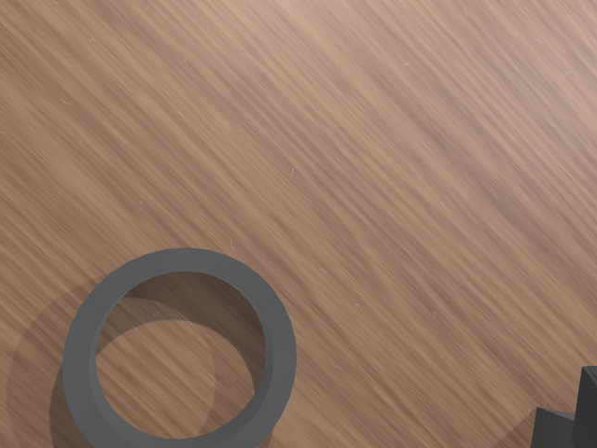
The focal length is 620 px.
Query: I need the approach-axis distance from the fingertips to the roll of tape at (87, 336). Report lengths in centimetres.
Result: About 14 centimetres.
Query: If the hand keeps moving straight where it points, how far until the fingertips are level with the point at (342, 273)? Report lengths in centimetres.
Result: About 19 centimetres.
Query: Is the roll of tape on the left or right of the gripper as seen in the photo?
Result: Left.
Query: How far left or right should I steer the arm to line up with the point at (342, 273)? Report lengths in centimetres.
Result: Right 2 centimetres.
